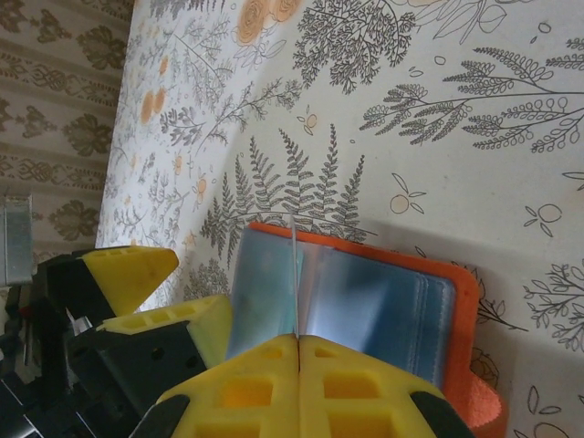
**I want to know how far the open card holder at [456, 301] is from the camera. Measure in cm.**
11.3 centimeters

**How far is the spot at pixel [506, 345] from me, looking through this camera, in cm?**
11.0 centimeters

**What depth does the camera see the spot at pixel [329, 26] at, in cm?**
18.9 centimeters

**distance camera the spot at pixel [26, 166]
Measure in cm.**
53.1 centimeters

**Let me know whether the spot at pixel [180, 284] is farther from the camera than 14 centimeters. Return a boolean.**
true

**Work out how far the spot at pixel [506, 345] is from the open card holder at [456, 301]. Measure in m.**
0.020 meters

